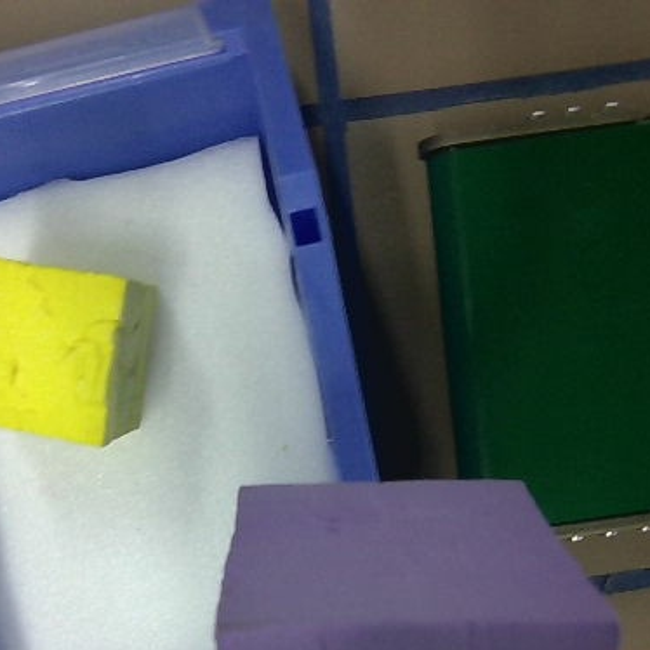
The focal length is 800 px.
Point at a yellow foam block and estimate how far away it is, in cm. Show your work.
Pixel: (51, 343)
Edge pixels: (37, 434), (63, 269)
Apparent size = √((63 - 37)² + (434 - 269)²) = 167 px
True size ≈ 6.0 cm
Depth = focal length × true size / apparent size = 800 × 6.0 / 167 = 28.7 cm
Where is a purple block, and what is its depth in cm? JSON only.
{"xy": [417, 643], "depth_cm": 11.8}
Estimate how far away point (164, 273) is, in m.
0.347
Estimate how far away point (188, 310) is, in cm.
34.8
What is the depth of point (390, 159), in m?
0.374
